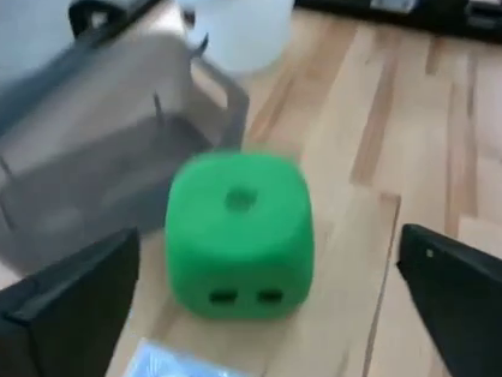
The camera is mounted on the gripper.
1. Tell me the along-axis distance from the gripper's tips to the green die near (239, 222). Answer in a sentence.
In the pointing direction, the distance still to close between the jaws and the green die near (239, 222) is 8.4cm.
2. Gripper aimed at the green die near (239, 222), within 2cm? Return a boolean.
False
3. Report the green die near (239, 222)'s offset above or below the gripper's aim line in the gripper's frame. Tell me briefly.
The gripper should go 3.7cm down.
